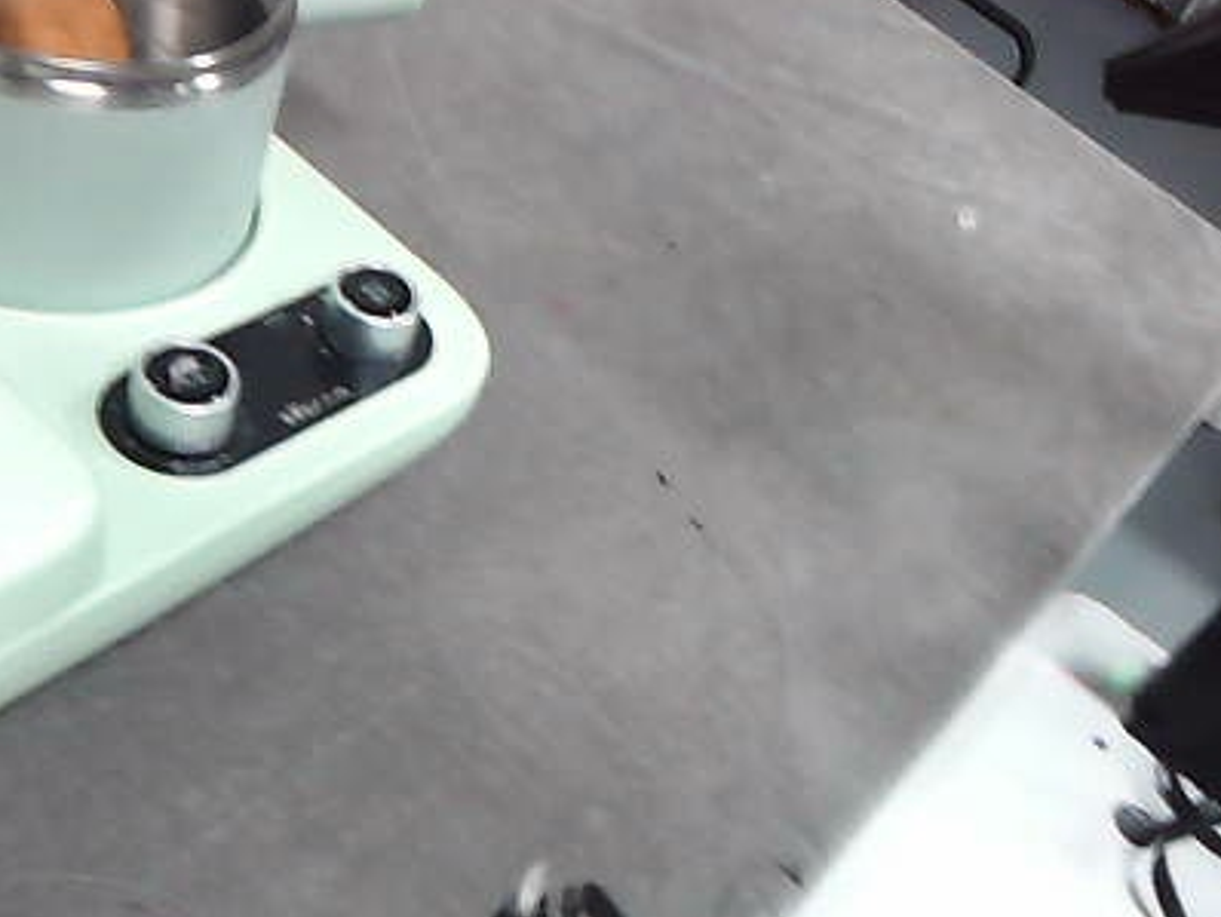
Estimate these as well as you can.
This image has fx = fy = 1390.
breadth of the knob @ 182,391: 0.034 meters
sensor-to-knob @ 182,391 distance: 0.450 meters
